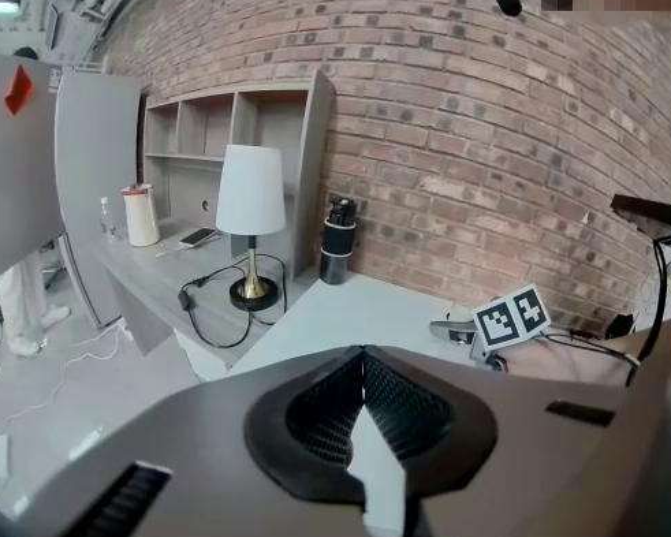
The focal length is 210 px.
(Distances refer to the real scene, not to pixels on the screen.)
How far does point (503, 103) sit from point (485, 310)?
0.551 meters

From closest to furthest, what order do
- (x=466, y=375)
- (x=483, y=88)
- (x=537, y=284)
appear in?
1. (x=466, y=375)
2. (x=483, y=88)
3. (x=537, y=284)

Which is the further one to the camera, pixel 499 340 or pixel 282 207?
pixel 282 207

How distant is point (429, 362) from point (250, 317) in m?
0.477

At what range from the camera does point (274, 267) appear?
698 millimetres

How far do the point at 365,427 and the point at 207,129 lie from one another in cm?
108.4

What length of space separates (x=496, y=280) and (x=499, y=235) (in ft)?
0.491

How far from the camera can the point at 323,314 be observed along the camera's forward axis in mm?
514

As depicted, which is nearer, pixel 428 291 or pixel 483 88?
pixel 483 88

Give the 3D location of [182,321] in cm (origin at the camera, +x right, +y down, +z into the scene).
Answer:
(-36.0, 13.0, 43.5)

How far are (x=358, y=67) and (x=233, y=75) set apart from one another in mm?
520

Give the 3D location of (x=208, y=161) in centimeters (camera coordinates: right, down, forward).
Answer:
(-54.0, -42.7, 73.6)

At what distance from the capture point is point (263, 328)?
1.536 feet

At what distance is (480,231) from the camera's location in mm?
504

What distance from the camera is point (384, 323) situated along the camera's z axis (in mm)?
513

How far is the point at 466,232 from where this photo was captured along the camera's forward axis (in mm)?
521

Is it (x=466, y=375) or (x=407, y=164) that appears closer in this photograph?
(x=466, y=375)

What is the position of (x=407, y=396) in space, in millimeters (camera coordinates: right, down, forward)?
(28, 53, 74)

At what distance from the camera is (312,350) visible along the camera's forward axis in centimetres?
41.7

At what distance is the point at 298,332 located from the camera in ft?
1.490

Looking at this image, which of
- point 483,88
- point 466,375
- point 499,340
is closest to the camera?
point 466,375

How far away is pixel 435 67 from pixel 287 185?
57.2 centimetres

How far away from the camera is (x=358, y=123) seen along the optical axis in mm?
508
